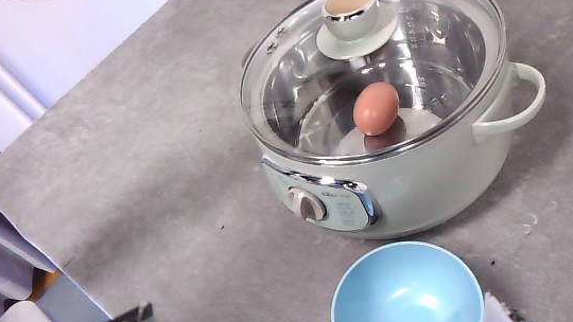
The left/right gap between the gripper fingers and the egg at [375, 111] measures 1.9 inches to the right.
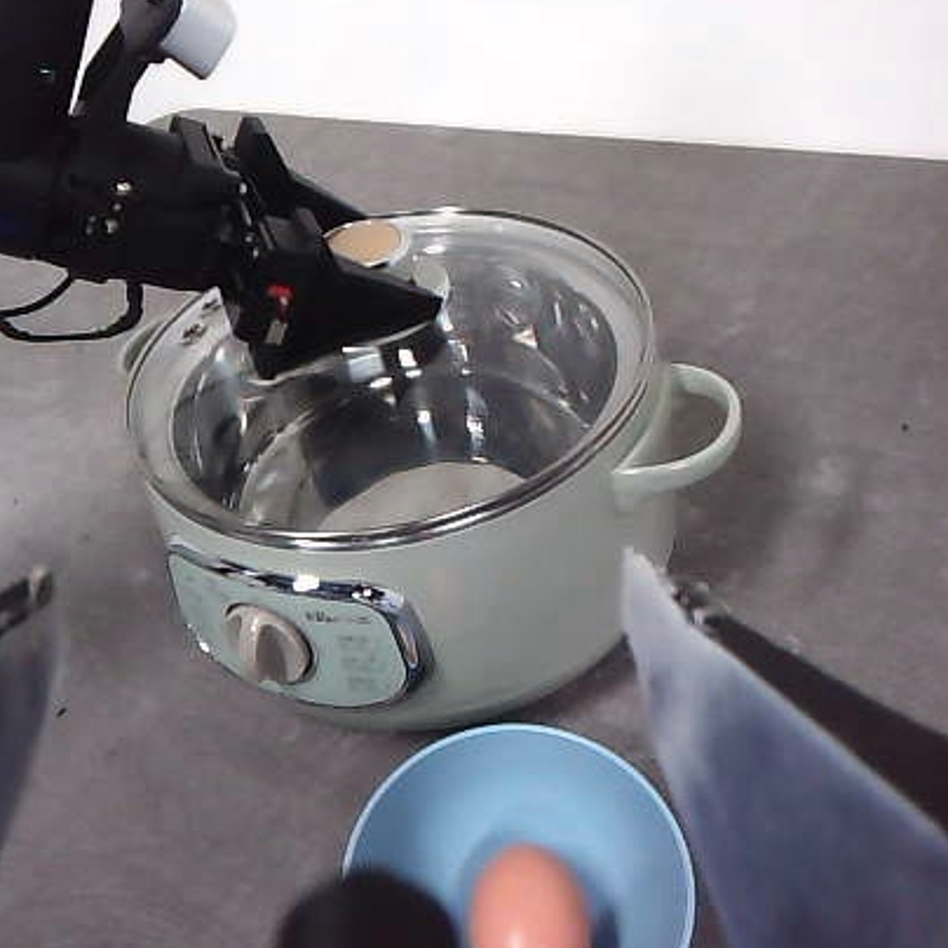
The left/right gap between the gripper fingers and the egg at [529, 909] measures 2.4 inches to the right.
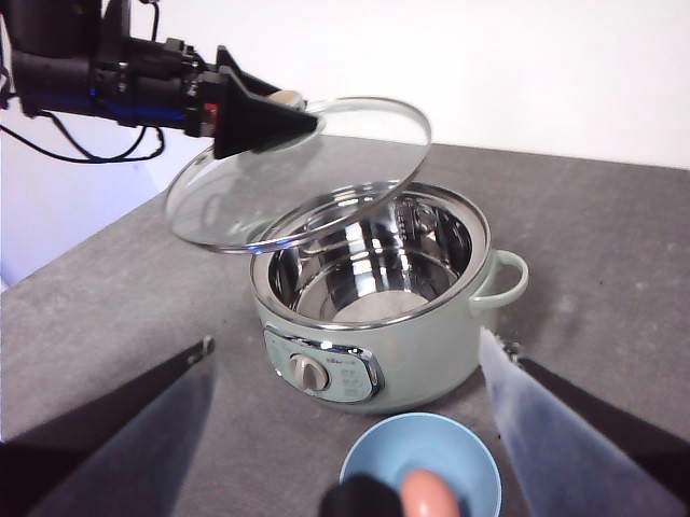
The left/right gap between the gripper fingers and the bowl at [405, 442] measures 1.8 inches to the right.
